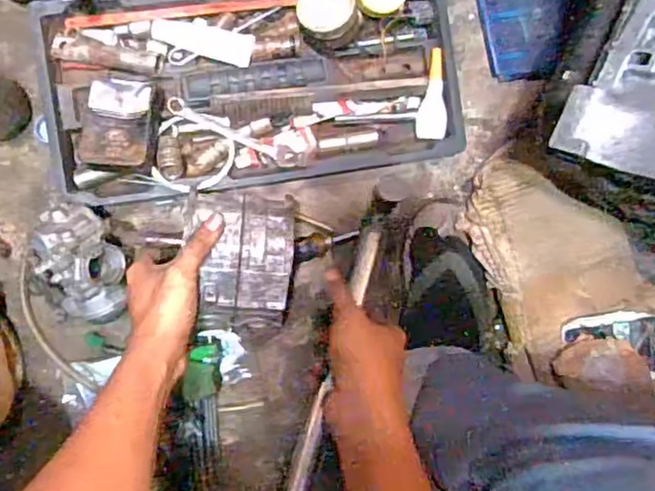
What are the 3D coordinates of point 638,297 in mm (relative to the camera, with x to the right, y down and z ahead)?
(354, 58, 703)

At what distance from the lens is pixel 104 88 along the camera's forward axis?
58.6 centimetres

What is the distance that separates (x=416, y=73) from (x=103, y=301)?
0.396 meters

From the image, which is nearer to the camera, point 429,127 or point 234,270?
point 234,270

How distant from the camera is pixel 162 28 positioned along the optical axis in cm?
59.9

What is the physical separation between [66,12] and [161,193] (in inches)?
8.02

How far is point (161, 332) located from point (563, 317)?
435 mm

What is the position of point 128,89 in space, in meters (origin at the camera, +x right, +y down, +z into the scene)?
(-0.200, -0.158, 0.594)

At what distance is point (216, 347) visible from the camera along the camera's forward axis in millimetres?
647

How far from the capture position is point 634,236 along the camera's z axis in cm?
69.6

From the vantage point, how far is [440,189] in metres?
0.688

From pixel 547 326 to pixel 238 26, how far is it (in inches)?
18.46

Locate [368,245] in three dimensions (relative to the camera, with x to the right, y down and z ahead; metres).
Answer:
(0.036, -0.001, 0.553)

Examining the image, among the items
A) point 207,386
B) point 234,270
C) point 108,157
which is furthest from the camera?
point 207,386

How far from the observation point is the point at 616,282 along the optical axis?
2.324ft

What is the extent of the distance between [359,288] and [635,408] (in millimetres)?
342

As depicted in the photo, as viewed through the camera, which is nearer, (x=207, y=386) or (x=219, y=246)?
(x=219, y=246)

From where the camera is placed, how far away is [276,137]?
637 millimetres

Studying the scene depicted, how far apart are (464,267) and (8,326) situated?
1.556 ft

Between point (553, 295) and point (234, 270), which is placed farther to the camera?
point (553, 295)

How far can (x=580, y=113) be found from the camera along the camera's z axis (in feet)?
1.416

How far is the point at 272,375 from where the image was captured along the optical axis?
671 mm

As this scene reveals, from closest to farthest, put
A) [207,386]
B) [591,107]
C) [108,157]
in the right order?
1. [591,107]
2. [108,157]
3. [207,386]
